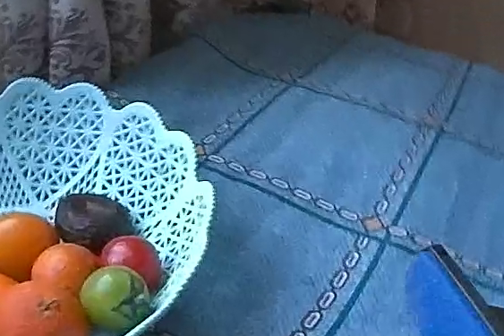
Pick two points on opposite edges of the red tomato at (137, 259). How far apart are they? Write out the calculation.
Physical span: about 2.8 cm
Edges: (107, 242), (162, 273)
Apparent span = sqrt((162 - 107)^2 + (273 - 242)^2) = 63 px
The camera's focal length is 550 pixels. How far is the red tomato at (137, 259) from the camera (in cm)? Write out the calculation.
Depth = focal length * physical span / apparent span = 550 * 2.8 / 63 = 24.4 cm
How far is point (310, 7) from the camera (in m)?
0.619
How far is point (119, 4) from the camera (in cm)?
43.1
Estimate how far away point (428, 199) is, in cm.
31.7
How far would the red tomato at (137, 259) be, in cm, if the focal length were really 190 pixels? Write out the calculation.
Depth = focal length * physical span / apparent span = 190 * 2.8 / 63 = 8.4 cm
